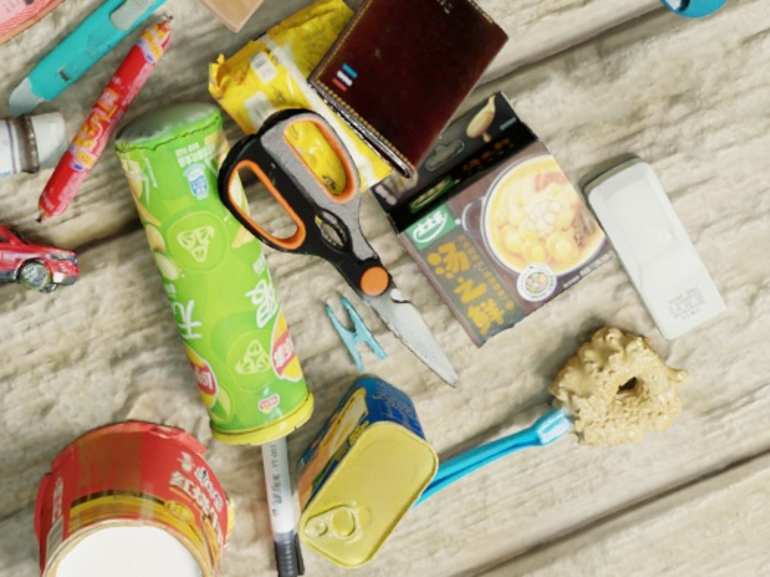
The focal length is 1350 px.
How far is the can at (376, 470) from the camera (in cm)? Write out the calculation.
Edges: (410, 399), (305, 547)
Real size across the view ≈ 12.1 cm
Size in pixels = √((410 - 305)² + (547 - 399)²) = 181 px
Depth = focal length · real size / size in pixels = 1350 · 12.1 / 181 = 90.2 cm
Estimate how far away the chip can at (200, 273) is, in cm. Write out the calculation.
Edges: (161, 108), (272, 441)
Real size across the view ≈ 22.6 cm
Size in pixels = √((272 - 161)² + (441 - 108)²) = 351 px
Depth = focal length · real size / size in pixels = 1350 · 22.6 / 351 = 86.9 cm
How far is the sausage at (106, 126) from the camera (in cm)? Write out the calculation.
Edges: (166, 17), (40, 220)
Real size across the view ≈ 15.1 cm
Size in pixels = √((166 - 40)² + (220 - 17)²) = 239 px
Depth = focal length · real size / size in pixels = 1350 · 15.1 / 239 = 85.3 cm
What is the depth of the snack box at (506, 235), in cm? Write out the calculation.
Edges: (441, 134), (561, 294)
Real size across the view ≈ 13.2 cm
Size in pixels = √((561 - 441)² + (294 - 134)²) = 200 px
Depth = focal length · real size / size in pixels = 1350 · 13.2 / 200 = 89.1 cm
